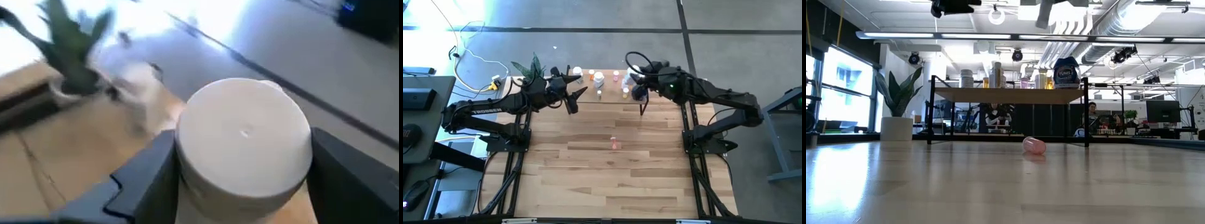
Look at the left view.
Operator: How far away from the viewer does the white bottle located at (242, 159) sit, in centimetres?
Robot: approx. 9.1 centimetres
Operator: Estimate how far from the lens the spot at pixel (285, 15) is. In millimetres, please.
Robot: approx. 2847 millimetres
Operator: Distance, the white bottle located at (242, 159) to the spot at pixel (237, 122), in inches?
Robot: approx. 0.4 inches
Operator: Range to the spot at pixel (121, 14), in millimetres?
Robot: approx. 2812 millimetres
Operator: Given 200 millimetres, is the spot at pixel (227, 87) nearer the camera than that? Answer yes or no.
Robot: yes
